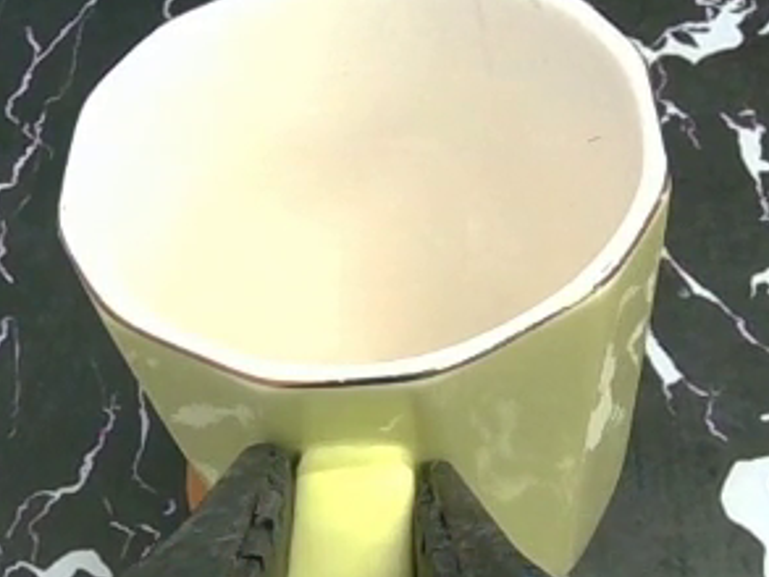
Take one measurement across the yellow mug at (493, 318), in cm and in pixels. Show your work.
Real size ~ 7.0 cm
Endpoints: (187, 458), (660, 243)
Size in the image = sqrt((660 - 187)**2 + (458 - 243)**2) = 520 px
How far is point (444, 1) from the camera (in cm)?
17.2
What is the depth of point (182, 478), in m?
0.27
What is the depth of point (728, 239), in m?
0.29
